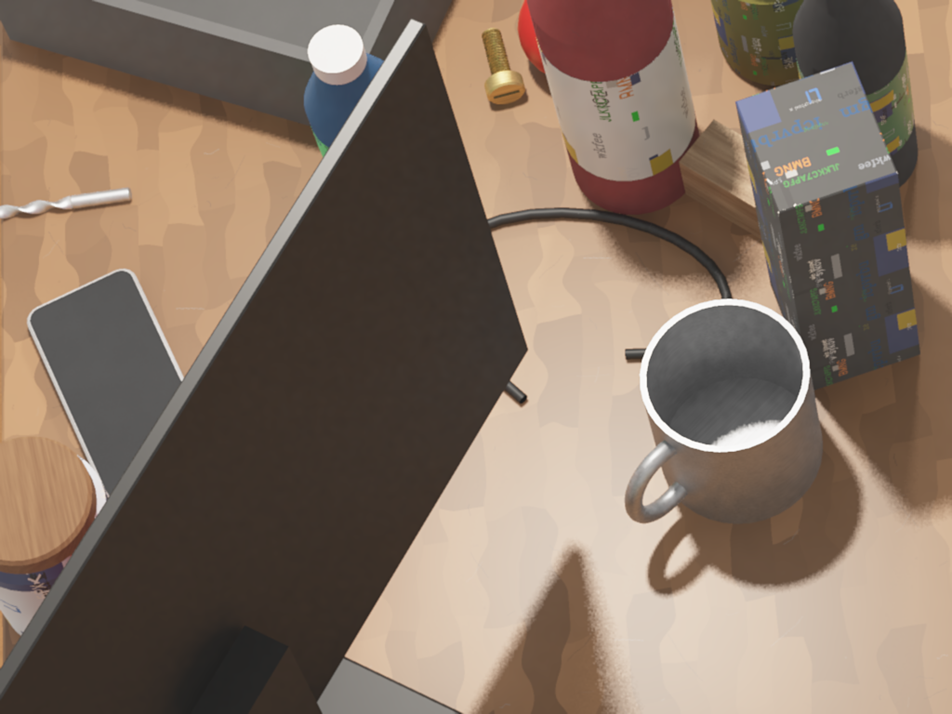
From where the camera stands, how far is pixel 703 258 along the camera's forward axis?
231.0 centimetres

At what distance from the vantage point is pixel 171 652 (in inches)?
74.25

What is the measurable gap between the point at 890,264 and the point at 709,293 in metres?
0.165

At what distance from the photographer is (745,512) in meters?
2.227

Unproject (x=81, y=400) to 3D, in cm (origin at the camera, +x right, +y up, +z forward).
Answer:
(-22.5, -2.5, 232.9)

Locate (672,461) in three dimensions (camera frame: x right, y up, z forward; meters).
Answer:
(0.106, -0.056, 2.201)

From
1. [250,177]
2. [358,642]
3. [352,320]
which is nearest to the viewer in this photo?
[352,320]

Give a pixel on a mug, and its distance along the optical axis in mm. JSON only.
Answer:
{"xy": [727, 416], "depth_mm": 2266}

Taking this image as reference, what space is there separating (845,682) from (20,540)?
447 mm

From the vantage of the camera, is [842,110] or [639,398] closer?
[842,110]

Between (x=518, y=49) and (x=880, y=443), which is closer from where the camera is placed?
(x=880, y=443)

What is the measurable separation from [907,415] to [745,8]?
245mm

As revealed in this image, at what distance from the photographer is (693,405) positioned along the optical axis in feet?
7.455

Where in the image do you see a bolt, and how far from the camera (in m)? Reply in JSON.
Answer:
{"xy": [501, 74], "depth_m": 2.366}

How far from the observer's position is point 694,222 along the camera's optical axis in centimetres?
232.9

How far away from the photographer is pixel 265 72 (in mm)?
2355

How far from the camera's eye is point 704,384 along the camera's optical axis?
227.3 centimetres

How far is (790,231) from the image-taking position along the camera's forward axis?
210.7cm

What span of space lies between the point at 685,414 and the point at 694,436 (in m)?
0.015
